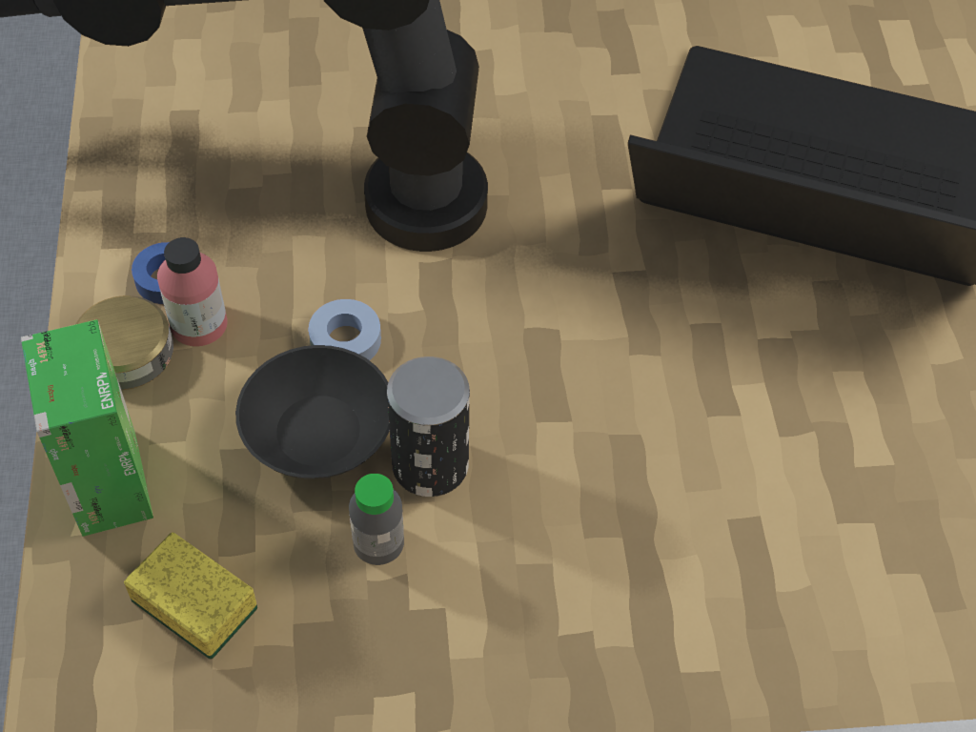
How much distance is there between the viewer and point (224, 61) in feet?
5.085

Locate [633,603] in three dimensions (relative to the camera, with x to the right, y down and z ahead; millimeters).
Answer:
(119, 194, 1199)

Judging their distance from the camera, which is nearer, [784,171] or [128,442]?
[128,442]

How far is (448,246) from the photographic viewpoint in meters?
1.402

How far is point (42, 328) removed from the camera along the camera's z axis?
2.416 metres

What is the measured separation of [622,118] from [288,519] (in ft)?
1.851

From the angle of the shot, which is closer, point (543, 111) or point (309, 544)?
point (309, 544)

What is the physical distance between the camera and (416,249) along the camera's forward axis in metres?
1.400

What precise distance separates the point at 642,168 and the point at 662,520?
31.5cm

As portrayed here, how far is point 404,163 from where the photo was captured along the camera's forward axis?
1.318 meters

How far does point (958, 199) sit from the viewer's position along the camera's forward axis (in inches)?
56.76

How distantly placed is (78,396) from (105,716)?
0.250 meters

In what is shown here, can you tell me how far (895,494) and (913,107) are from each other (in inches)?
18.16

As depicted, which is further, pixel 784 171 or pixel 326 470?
pixel 784 171

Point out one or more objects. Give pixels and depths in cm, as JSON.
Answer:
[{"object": "bowl", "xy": [314, 412], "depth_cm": 129.5}]

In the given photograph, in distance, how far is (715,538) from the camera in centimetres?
123.5

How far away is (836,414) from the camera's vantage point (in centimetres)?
130.9

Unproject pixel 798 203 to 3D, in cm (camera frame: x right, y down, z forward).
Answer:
(26.9, -14.1, 127.5)
